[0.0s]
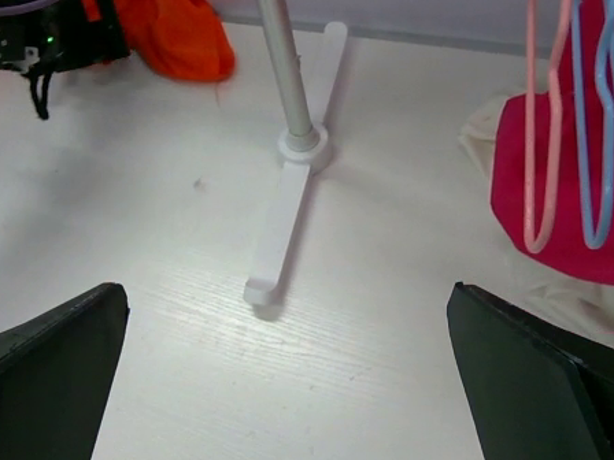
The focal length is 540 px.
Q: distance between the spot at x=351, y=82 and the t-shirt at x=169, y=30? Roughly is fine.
~25cm.
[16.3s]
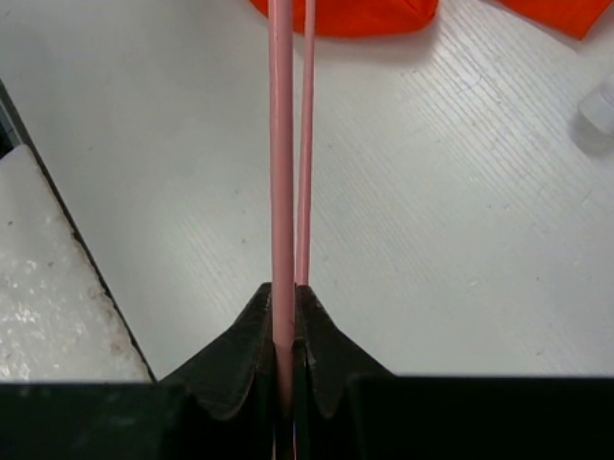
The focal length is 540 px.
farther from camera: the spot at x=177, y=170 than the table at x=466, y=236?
Yes.
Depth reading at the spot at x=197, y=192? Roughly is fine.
~39cm.
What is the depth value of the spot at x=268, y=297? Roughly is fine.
~13cm.
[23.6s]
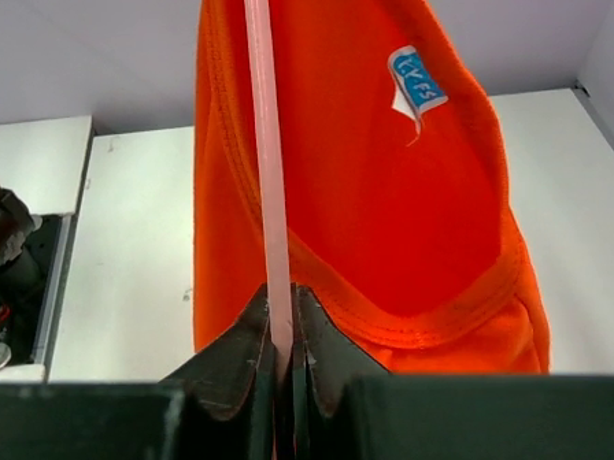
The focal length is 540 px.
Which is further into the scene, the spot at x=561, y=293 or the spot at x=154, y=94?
The spot at x=154, y=94.
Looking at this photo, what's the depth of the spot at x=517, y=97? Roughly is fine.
~79cm.
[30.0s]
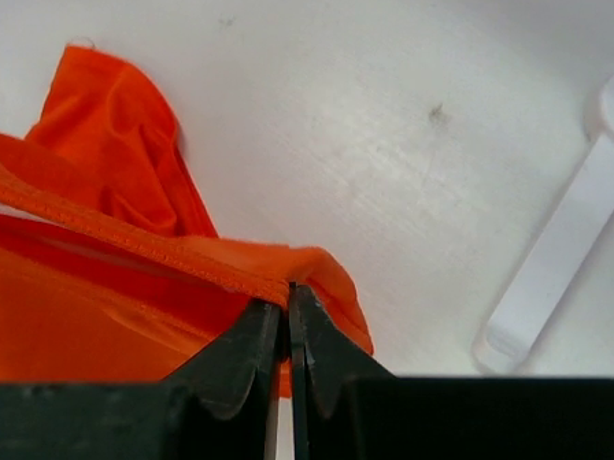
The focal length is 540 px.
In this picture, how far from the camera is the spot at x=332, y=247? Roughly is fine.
~39cm.
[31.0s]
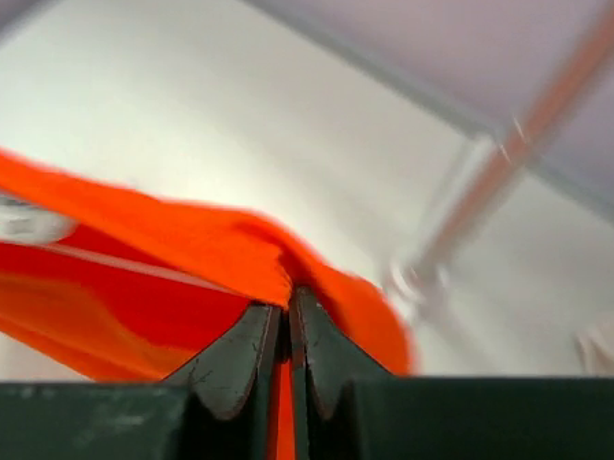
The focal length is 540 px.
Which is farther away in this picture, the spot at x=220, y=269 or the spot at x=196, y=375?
The spot at x=220, y=269.
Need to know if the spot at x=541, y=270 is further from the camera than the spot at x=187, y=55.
No.
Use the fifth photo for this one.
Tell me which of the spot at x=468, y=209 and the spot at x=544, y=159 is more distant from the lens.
The spot at x=544, y=159.
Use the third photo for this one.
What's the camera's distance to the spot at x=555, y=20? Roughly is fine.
~75cm.
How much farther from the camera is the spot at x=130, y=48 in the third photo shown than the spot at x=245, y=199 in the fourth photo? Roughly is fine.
29cm.
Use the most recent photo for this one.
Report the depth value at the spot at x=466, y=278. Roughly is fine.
~55cm.
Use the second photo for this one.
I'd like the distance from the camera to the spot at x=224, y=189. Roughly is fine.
~39cm.
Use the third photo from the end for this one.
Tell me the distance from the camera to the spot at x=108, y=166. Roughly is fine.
~72cm.
